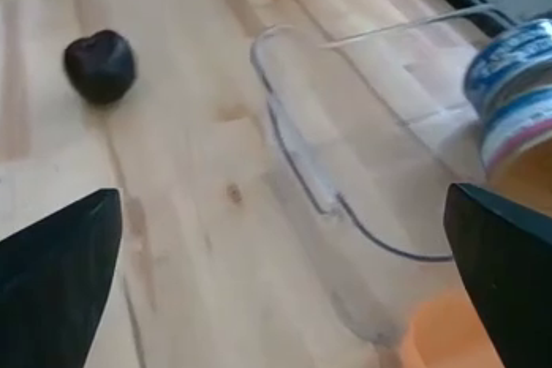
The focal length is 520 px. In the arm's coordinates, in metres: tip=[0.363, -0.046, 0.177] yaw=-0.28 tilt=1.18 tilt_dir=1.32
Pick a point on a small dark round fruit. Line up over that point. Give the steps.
Small dark round fruit: pixel (100, 65)
Where the gripper would land: below the picture
Error right in the picture ≈ -0.130 m
Error up in the picture ≈ 0.245 m
Picture right, in the arm's axes = (cos(yaw), sin(yaw)) = (cos(-0.28), sin(-0.28)) = (0.961, -0.276)
Picture up, in the arm's axes = (-sin(yaw), cos(yaw)) = (0.276, 0.961)
Move = error right × picture right + error up × picture up = -0.130 × (0.961, -0.276) + 0.245 × (0.276, 0.961) = (-0.057, 0.271) m
New position = tip + move = (0.363, -0.046) + (-0.057, 0.271) = (0.306, 0.225) m
Distance to move = √((-0.057)² + 0.271²) = 0.277 m
Lined up before the move (within 0.02 m)? 0.277 ≥ 0.02, so no
